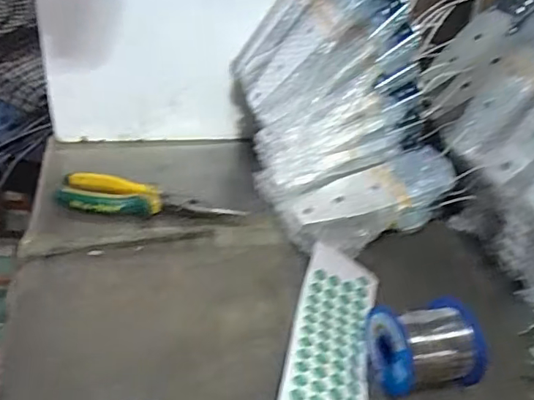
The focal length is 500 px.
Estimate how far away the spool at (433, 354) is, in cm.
38.2
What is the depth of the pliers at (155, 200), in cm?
54.8
